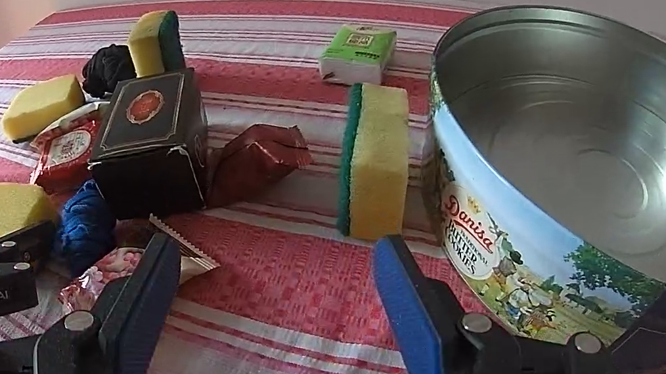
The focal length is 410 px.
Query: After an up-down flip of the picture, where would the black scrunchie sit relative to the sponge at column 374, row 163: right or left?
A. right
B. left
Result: B
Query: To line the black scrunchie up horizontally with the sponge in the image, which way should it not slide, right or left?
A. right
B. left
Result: B
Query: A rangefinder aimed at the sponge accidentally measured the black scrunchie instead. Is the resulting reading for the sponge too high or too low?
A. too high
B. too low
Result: A
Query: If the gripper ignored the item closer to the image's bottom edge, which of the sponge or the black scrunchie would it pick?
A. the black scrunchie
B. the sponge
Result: A
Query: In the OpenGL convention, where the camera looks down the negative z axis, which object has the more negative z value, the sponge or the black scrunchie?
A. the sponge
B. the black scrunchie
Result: B
